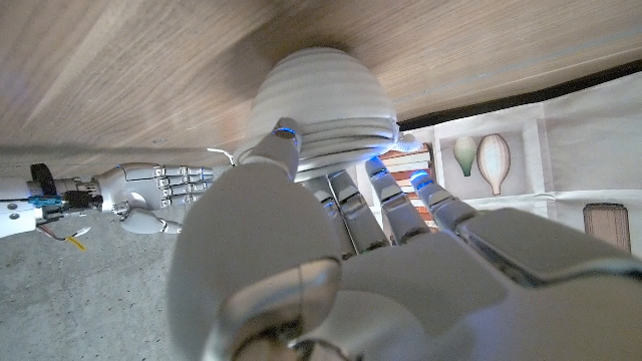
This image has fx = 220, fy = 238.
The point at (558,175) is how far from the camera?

Estimated at 18.0 in.

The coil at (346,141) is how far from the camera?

Estimated at 5.6 in.

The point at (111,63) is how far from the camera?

Estimated at 6.4 in.

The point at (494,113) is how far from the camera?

Estimated at 19.0 in.

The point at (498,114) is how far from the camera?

Estimated at 19.0 in.

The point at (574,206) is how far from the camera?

Estimated at 17.6 in.

